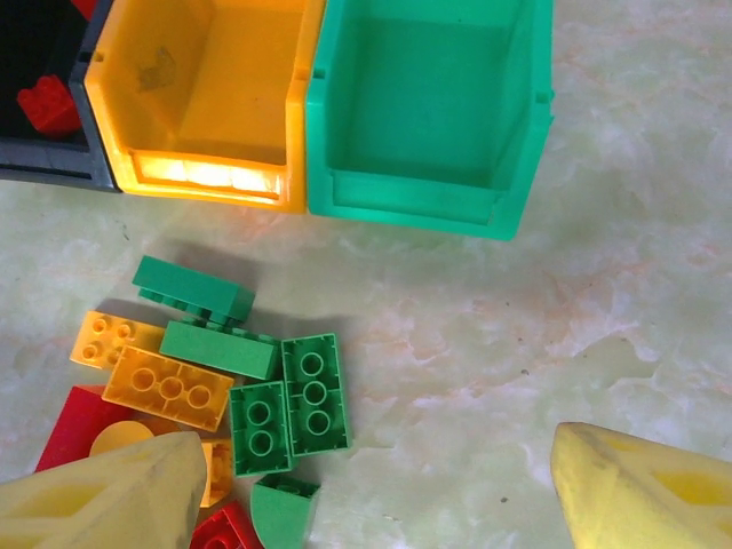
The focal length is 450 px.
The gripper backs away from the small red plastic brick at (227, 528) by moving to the right.
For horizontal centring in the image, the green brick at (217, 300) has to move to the right.
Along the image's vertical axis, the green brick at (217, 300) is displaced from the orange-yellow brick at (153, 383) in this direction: up.
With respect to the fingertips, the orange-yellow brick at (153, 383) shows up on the left side of the frame.
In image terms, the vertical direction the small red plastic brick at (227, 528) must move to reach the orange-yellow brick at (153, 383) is up.
